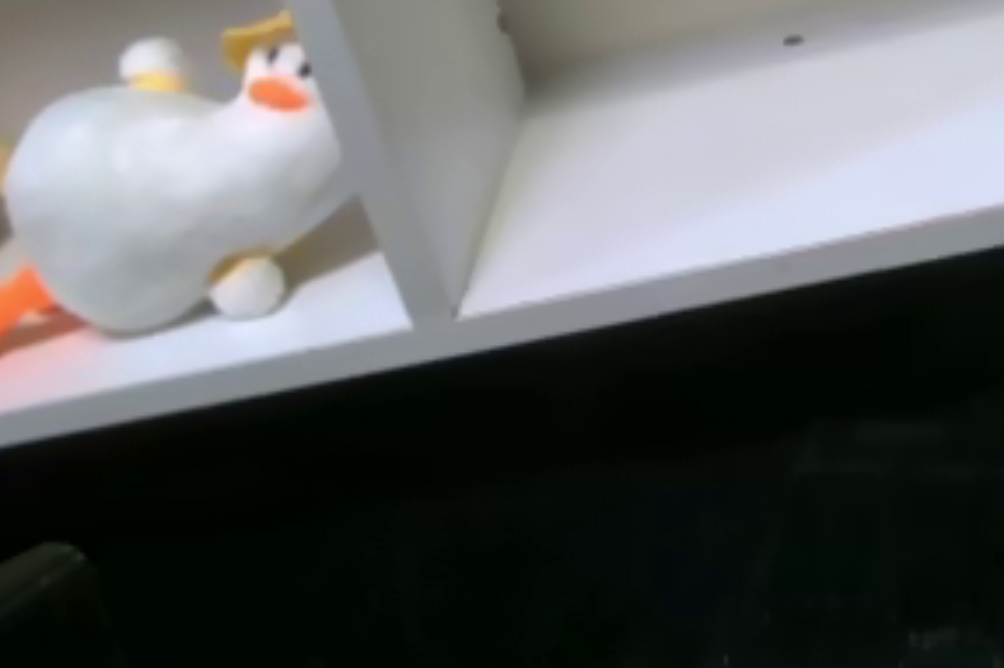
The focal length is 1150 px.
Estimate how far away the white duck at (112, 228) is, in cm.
35.2
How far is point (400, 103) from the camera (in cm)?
31.5
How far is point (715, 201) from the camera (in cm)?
34.6
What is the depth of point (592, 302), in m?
0.318
